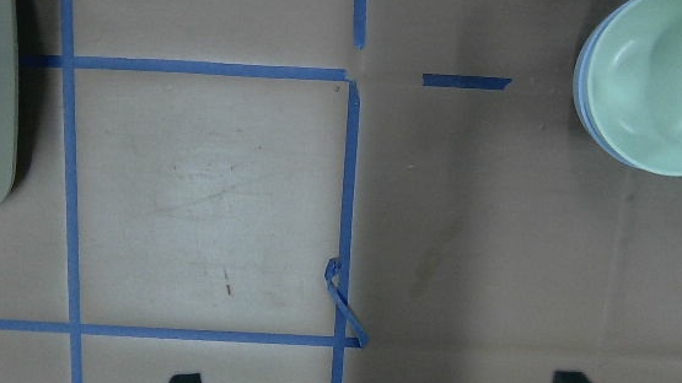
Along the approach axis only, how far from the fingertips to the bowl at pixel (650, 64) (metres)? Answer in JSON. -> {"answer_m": 0.311}
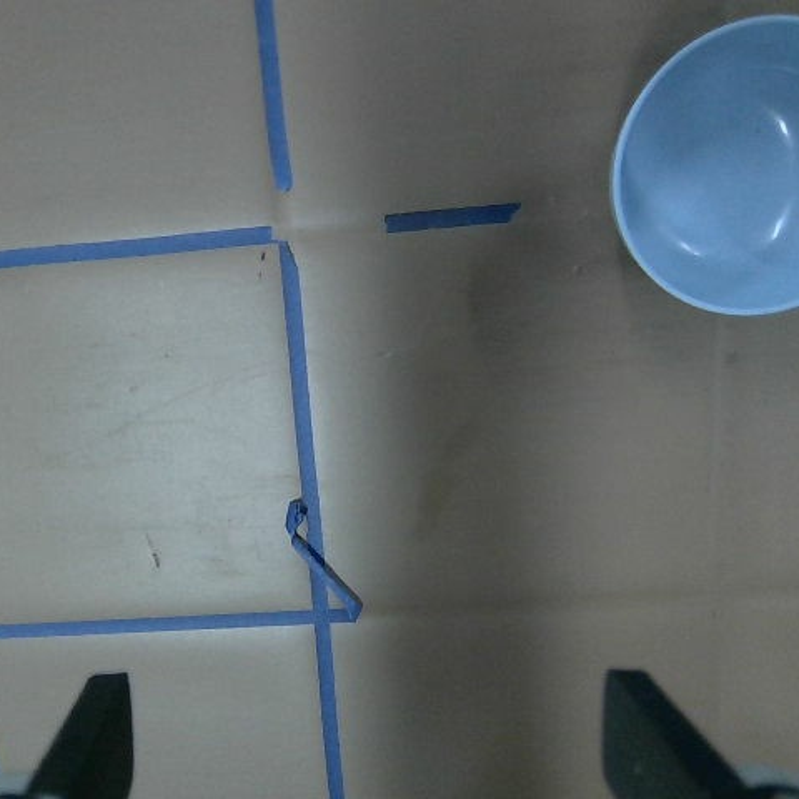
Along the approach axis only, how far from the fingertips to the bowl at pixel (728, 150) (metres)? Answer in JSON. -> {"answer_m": 0.256}
